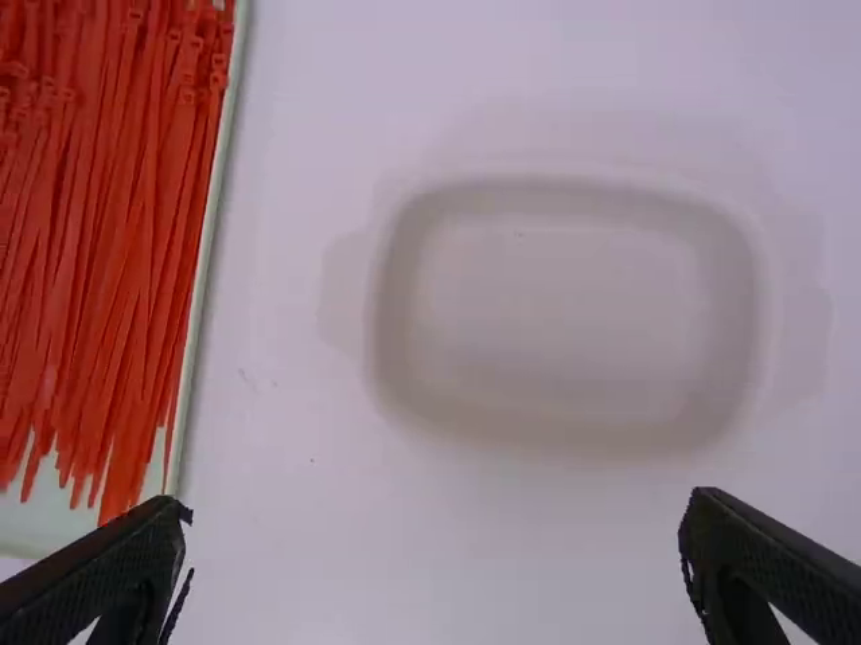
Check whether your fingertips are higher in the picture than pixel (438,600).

Yes.

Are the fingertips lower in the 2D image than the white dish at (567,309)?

Yes.

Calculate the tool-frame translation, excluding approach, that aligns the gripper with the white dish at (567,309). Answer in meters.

Move the gripper 0.072 m to the right and 0.043 m down.

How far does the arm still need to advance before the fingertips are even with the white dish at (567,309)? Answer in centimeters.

About 19.3 cm.

